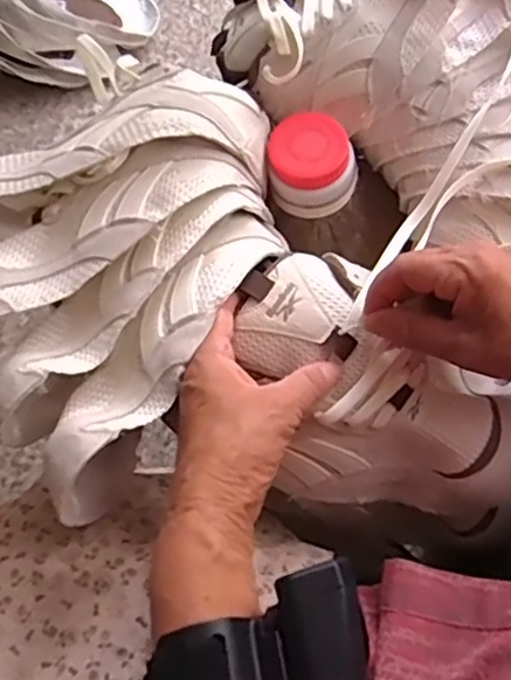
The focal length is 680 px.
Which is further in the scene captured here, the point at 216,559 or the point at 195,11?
the point at 195,11

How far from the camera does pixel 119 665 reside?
1.233 feet

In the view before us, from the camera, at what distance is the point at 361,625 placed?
0.399m

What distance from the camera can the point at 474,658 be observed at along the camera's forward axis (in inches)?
13.76

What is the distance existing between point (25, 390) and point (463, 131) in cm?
31.3

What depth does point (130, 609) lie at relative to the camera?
0.389 m

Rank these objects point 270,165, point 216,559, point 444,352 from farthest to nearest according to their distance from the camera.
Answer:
point 270,165 > point 444,352 > point 216,559

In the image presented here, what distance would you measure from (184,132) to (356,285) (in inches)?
5.63

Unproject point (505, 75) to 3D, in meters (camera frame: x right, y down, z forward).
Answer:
(0.173, -0.183, 0.430)

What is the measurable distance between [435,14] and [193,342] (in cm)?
27.8

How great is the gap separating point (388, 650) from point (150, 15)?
3.249ft

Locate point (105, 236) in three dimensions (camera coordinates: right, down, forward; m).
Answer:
(-0.087, -0.064, 0.411)

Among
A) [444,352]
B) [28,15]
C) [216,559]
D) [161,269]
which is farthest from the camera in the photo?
[28,15]

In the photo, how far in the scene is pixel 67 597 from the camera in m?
0.399

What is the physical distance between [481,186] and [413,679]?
0.943ft

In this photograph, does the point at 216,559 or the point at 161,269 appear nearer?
the point at 216,559

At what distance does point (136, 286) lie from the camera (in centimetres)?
40.5

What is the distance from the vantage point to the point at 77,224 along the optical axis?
43.0 centimetres

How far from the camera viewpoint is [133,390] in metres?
0.396

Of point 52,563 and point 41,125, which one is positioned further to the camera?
point 41,125

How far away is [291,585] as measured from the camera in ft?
1.026

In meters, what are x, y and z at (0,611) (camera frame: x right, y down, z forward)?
(-0.131, 0.140, 0.404)

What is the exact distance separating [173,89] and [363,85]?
13.0 centimetres
